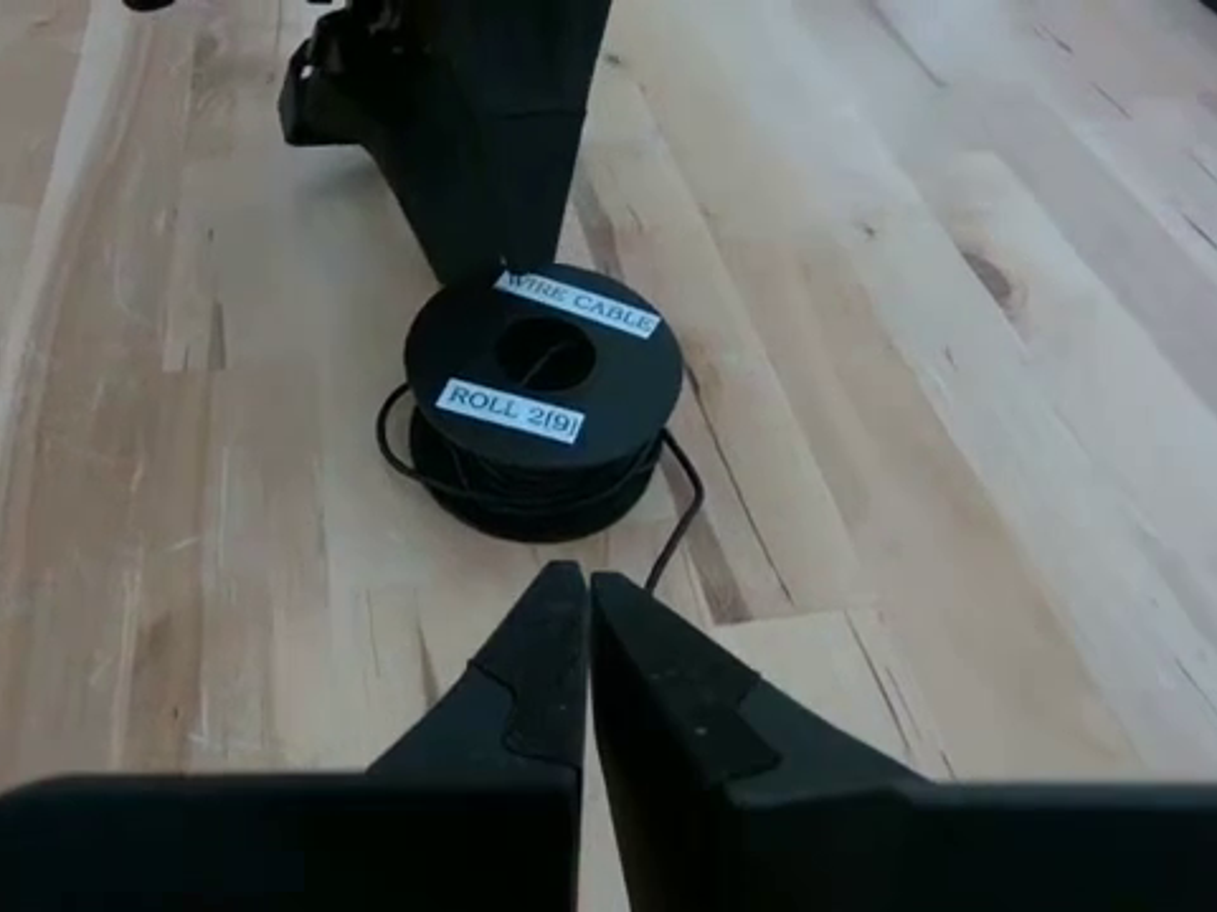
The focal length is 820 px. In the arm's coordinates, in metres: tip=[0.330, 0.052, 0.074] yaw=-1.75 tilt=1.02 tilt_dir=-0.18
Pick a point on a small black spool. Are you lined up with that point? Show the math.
Small black spool: pixel (546, 401)
Spot straight below the gripper: (555, 784)
Error right in the picture ≈ -0.002 m
Error up in the picture ≈ 0.076 m
Picture right, in the arm's axes = (cos(yaw), sin(yaw)) = (cos(-1.75), sin(-1.75)) = (-0.178, -0.984)
Picture up, in the arm's axes = (-sin(yaw), cos(yaw)) = (0.984, -0.178)
Move = error right * picture right + error up * picture up = -0.002 * (-0.178, -0.984) + 0.076 * (0.984, -0.178) = (0.075, -0.012) m
Goal = tip + move = (0.330, 0.052) + (0.075, -0.012) = (0.405, 0.040) m
Distance to move = sqrt(0.075^2 + (-0.012)^2) = 0.076 m
Lined up (within 0.02 m)? 0.076 >= 0.02, so no
